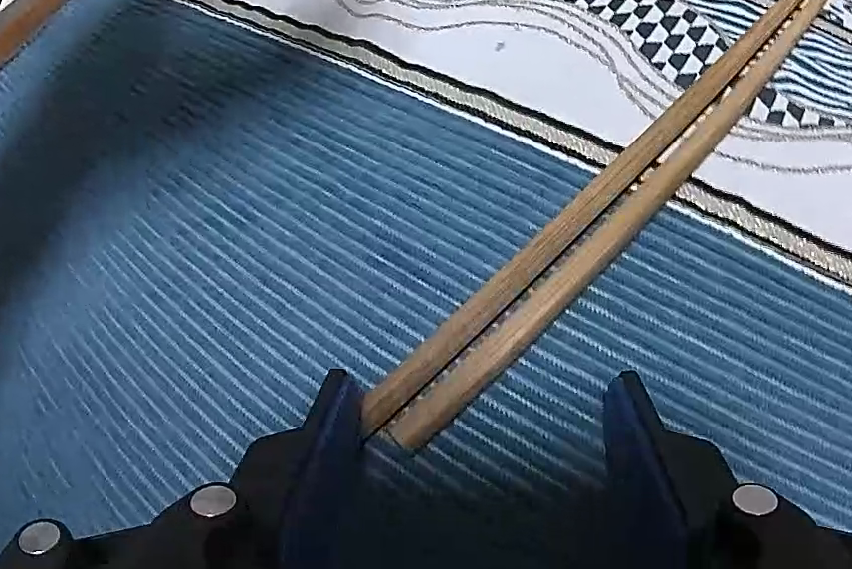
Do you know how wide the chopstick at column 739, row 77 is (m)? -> Around 0.018m
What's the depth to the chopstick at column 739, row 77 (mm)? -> Around 176mm
